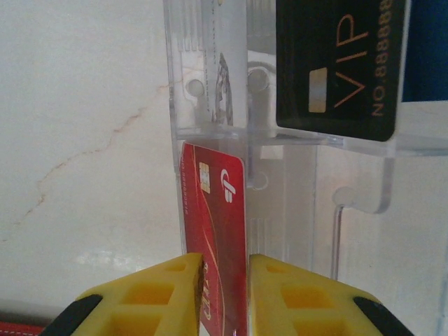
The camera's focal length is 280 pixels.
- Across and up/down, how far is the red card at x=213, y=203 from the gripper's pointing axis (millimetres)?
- To center the red card at x=213, y=203 on the tool axis, the gripper moves 4 millimetres left and 20 millimetres up.
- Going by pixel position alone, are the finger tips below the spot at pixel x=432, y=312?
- No.
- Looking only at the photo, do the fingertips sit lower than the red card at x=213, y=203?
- Yes.
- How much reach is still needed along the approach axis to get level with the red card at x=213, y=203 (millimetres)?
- Something like 8 millimetres.
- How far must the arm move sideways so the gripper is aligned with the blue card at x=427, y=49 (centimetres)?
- For the blue card at x=427, y=49: 3.8 centimetres right.
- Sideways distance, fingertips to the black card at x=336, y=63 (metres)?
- 0.024 metres right to line up with the black card at x=336, y=63.
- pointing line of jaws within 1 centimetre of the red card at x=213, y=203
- No.
